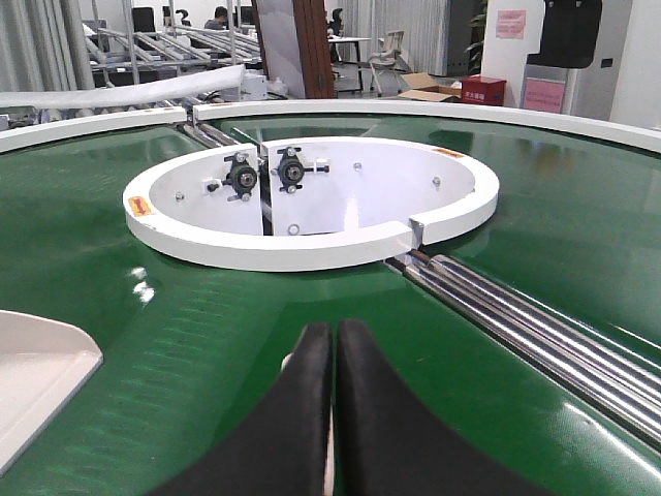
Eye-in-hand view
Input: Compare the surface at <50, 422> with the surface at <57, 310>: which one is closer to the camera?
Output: the surface at <50, 422>
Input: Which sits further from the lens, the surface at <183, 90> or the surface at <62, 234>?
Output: the surface at <183, 90>
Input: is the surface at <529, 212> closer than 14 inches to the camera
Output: nope
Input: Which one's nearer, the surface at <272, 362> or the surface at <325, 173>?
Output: the surface at <272, 362>
